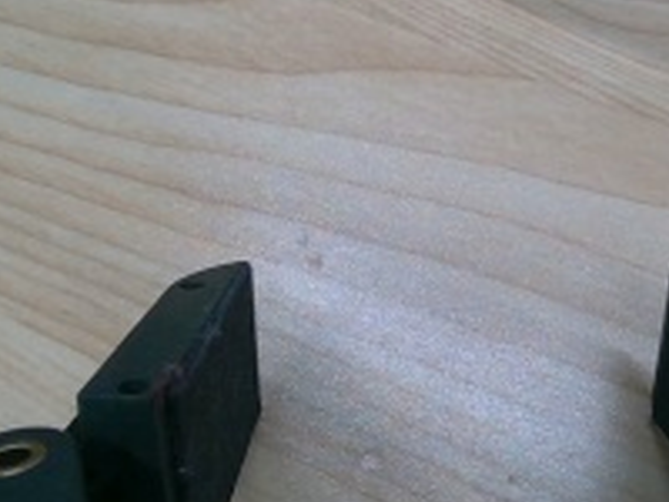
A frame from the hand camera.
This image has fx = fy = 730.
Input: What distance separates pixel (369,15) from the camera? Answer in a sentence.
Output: Relative to the camera, pixel (369,15) sits at a depth of 15.9 centimeters.
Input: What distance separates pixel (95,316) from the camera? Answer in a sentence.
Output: Relative to the camera, pixel (95,316) sits at a depth of 12.6 centimeters.
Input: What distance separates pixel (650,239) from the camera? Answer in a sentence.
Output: Relative to the camera, pixel (650,239) sits at a depth of 12.5 centimeters.
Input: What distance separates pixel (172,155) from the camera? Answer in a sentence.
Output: Relative to the camera, pixel (172,155) sits at a depth of 14.3 centimeters.
